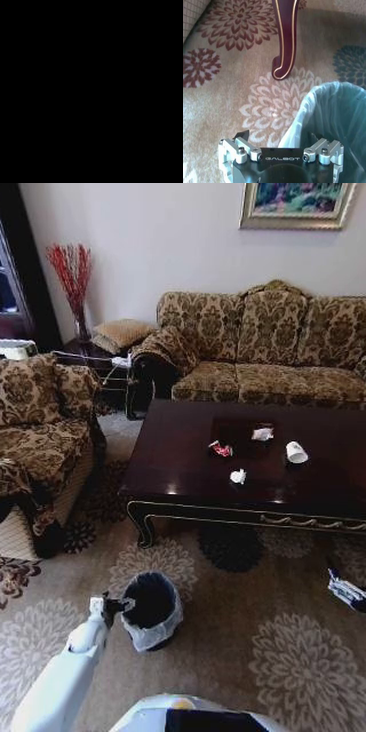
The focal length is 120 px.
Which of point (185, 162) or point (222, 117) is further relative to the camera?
point (222, 117)

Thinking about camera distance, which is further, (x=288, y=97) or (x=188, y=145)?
(x=288, y=97)

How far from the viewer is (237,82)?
63.0 centimetres

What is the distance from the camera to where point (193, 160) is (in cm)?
43.2

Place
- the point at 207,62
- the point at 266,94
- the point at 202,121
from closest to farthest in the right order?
the point at 202,121, the point at 266,94, the point at 207,62

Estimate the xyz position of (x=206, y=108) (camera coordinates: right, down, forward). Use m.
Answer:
(-0.306, 0.056, 0.542)

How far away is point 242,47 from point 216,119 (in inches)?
15.93

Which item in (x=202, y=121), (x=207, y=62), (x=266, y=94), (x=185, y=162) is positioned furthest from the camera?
(x=207, y=62)

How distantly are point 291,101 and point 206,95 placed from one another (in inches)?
15.90

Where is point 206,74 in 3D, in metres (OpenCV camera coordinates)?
(-0.363, -0.070, 0.652)

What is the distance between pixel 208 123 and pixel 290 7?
47.7 centimetres

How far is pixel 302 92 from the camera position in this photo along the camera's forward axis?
617 millimetres

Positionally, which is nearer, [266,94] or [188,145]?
[188,145]

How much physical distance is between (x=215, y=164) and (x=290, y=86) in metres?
0.419

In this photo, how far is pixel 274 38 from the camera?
827 mm

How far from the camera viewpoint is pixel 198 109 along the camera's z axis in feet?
1.762

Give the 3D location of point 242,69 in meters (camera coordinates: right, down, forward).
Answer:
(-0.177, -0.092, 0.682)

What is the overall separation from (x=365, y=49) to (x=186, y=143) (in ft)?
3.598

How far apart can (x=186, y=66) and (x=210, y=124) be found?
13.83 inches

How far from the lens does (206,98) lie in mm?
567

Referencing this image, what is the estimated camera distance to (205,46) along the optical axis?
78.3 centimetres

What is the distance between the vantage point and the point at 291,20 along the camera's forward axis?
1.600ft

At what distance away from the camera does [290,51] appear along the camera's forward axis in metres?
0.567
